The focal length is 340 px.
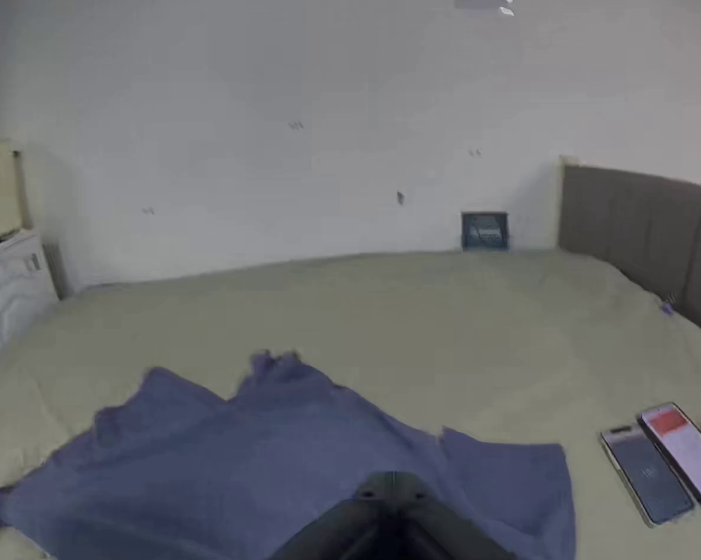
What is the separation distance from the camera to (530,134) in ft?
3.472

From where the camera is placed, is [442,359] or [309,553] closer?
[309,553]

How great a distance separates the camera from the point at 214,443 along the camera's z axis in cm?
37.6

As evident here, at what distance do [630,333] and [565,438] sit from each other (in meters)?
0.320

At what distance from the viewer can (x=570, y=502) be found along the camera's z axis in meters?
0.233

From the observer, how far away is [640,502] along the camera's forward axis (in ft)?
0.660

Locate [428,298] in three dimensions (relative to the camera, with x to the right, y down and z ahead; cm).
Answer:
(17.1, 4.0, 73.0)

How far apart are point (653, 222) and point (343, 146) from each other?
3.155ft

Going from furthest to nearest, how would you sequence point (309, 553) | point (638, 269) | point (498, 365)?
point (638, 269) > point (498, 365) > point (309, 553)

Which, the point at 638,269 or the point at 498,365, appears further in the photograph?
the point at 638,269

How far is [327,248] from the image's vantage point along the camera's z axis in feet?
4.052

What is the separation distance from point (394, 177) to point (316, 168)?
27.3 centimetres

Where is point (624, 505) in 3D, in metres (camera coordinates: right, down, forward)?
(0.276, 0.223, 0.208)

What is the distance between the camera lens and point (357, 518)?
0.237 ft

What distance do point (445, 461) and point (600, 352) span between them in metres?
0.352

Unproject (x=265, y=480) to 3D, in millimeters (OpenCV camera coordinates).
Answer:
(-101, 216, 321)

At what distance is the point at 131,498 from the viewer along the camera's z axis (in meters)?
0.284

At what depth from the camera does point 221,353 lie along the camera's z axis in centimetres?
59.6

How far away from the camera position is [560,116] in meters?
1.023

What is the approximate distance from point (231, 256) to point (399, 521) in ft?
4.213

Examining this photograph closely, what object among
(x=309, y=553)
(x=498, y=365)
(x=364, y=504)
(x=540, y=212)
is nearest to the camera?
(x=309, y=553)

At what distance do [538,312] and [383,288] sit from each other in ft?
1.227

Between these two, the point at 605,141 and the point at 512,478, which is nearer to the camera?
the point at 512,478
